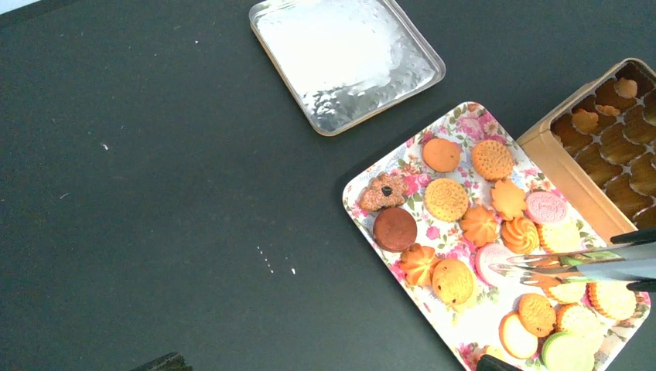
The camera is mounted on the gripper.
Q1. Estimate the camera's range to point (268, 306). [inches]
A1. Roughly 12.4 in from the viewpoint.

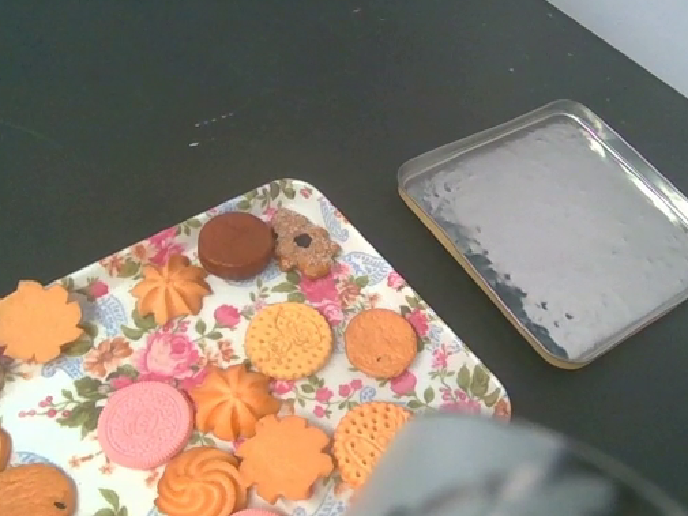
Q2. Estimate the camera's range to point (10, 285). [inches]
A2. Roughly 13.7 in from the viewpoint.

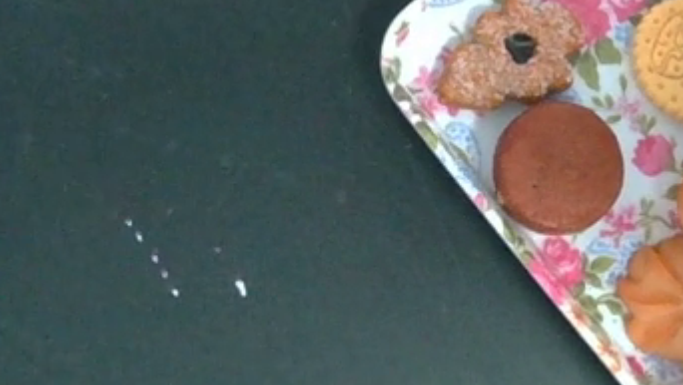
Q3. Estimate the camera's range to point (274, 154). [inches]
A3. Roughly 11.6 in from the viewpoint.

